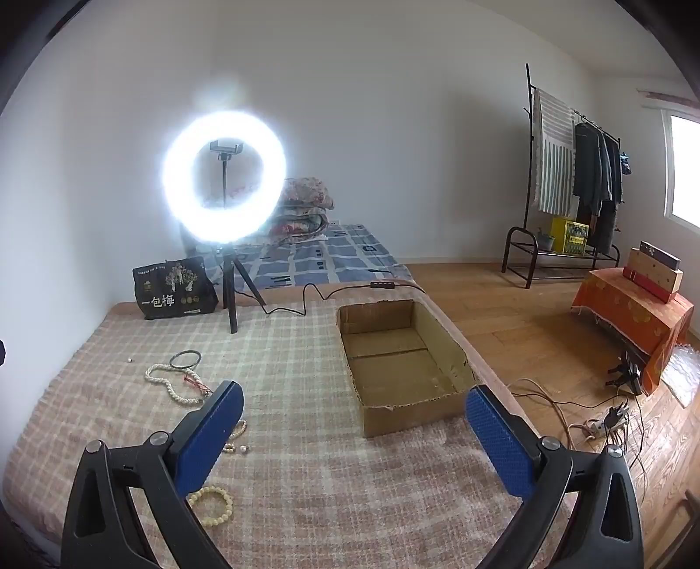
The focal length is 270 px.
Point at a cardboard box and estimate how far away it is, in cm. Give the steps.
Location: (411, 374)
Opposite edges: (351, 373), (460, 347)
Span in pixels = sqrt((460 - 351)^2 + (373 - 347)^2) = 112 px
Real span: about 18.4 cm
Distance = focal length * real span / span in pixels = 270 * 18.4 / 112 = 44.4 cm
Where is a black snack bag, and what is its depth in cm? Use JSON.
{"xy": [169, 289], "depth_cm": 58.6}
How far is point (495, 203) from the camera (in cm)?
183.4
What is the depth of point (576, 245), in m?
1.567
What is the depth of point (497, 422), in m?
0.077
